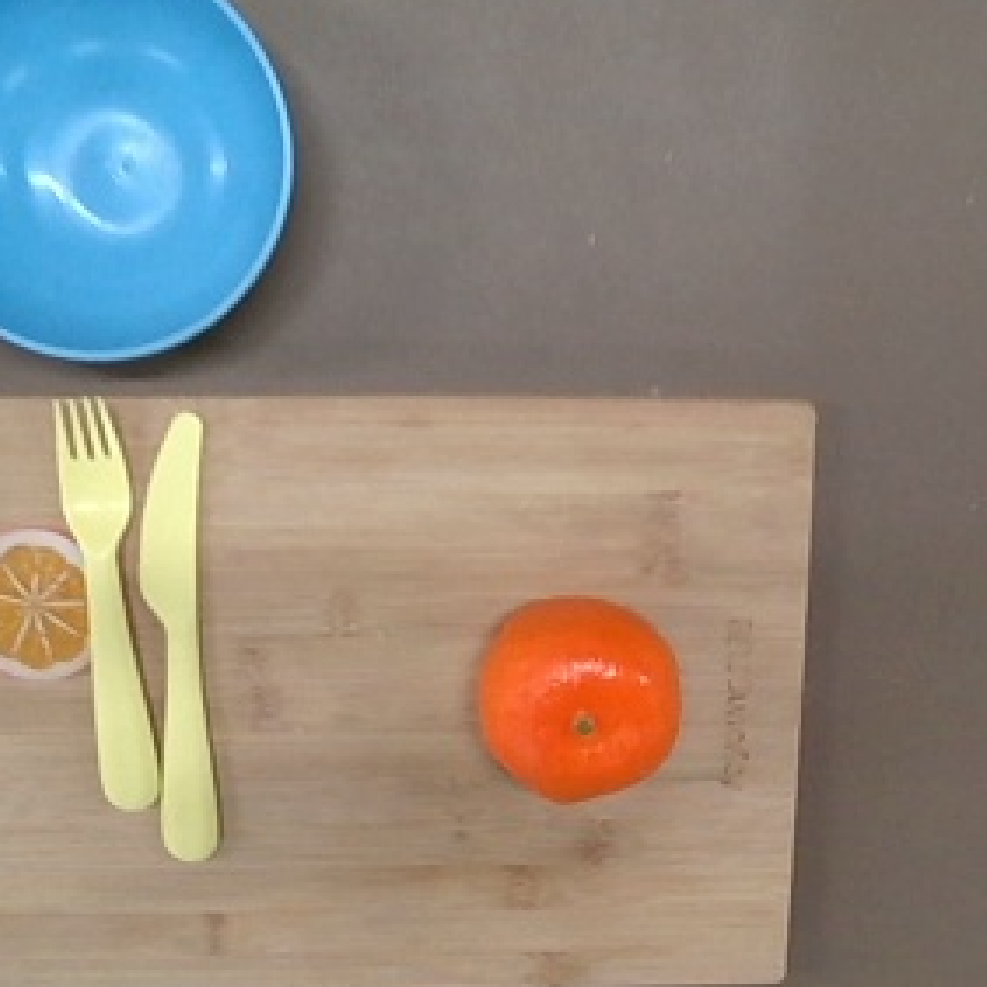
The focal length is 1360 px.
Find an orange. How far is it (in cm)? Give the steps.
Location: (579, 691)
Opposite edges: (477, 698), (680, 698)
Size in the image = 680 - 477 = 203 px
Real size: about 7.2 cm
Distance = focal length * real size / size in the image = 1360 * 7.2 / 203 = 48.2 cm
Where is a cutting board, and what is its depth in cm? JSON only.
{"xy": [376, 530], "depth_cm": 51.6}
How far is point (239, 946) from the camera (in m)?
0.546
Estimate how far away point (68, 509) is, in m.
0.504
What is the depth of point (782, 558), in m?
0.526
